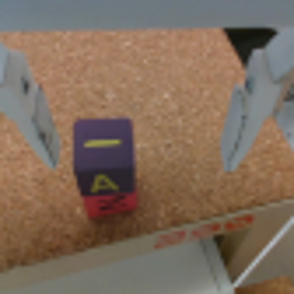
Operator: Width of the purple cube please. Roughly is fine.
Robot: 32 mm
